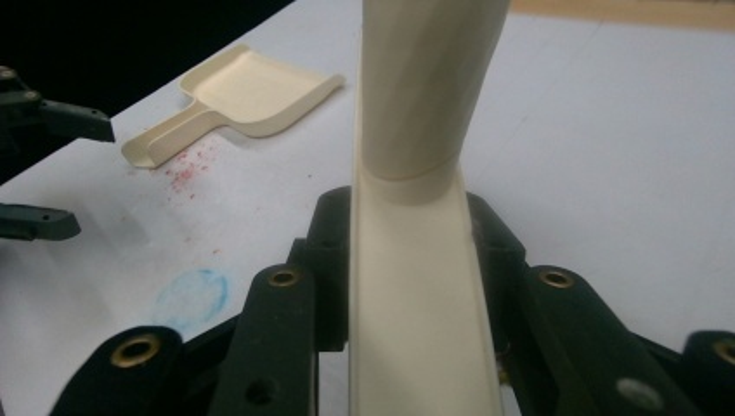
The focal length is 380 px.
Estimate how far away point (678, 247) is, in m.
0.18
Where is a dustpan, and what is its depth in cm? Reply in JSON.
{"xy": [253, 92], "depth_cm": 38.2}
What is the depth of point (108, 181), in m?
0.34
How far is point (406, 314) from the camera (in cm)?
7.4
